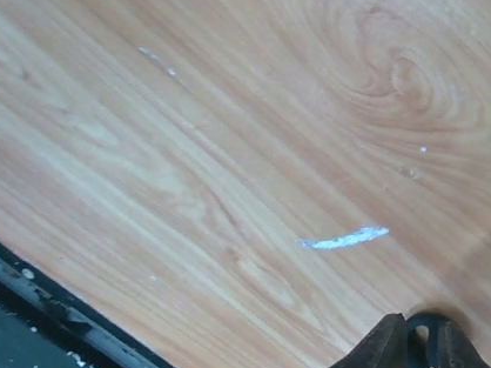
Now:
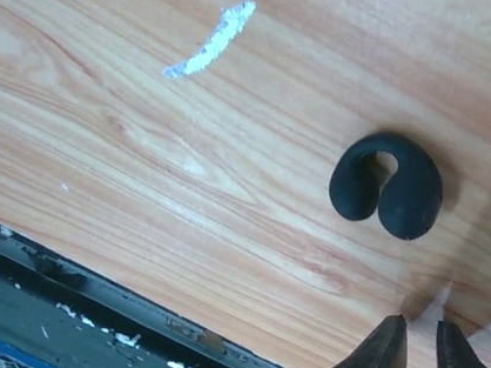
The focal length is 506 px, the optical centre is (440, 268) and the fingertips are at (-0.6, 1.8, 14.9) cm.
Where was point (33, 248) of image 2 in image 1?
[48, 293]
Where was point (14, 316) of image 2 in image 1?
[6, 351]
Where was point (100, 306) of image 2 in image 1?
[105, 357]
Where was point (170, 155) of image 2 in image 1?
[269, 286]
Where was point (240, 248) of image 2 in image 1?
[290, 354]
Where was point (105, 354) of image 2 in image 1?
out of view
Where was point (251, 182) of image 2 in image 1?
[328, 319]
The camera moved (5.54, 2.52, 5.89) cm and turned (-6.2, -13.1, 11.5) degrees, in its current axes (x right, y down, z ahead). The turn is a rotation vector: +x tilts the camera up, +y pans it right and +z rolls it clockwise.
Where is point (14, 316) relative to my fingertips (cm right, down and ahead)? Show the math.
Same point in image 1: (6, 351)
Lens distortion: small
Corrected for the turn = (6, 351) rotated by (6.2, 13.1, -11.5) degrees = (196, 349)
Shift in x = 196 - 14 = 182 px
Pixels from centre = 196 - 440 = -244 px
Depth = (focal length · move right - pixels from centre · move ahead) / shift = (506 · 5.54 - (-244) · 5.89) / 182 = (2803.24 - (-1437.16)) / 182 = 4240.4 / 182 = 23.3 cm
Right of the camera ≈ -19.9 cm
Down from the camera ≈ 2.2 cm
Offset = (right, down, depth) - fingertips = (-19.9, 2.2, 23.3) - (-0.6, 1.8, 14.9) = (-19.3, 0.4, 8.4) cm
Between the fingers? no
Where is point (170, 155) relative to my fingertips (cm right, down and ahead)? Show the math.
Same point in image 1: (269, 286)
Lens distortion: small
Corrected for the turn = (269, 286) rotated by (6.2, 13.1, -11.5) degrees = (391, 253)
Shift in x = 391 - 170 = 221 px
Pixels from centre = 391 - 440 = -49 px
Depth = (focal length · move right - pixels from centre · move ahead) / shift = (506 · 5.54 - (-49) · 5.89) / 221 = (2803.24 - (-288.61)) / 221 = 3091.85 / 221 = 14.0 cm
Right of the camera = (x - centre x) · depth / focal length = (170 - 440) · 14.0 / 506 = -7.5 cm
Down from the camera = (y - centre y) · depth / focal length = (155 - 268) · 14.0 / 506 = -3.1 cm
Offset = (right, down, depth) - fingertips = (-7.5, -3.1, 14.0) - (-0.6, 1.8, 14.9) = (-6.9, -4.9, -0.9) cm
Between the fingers? no
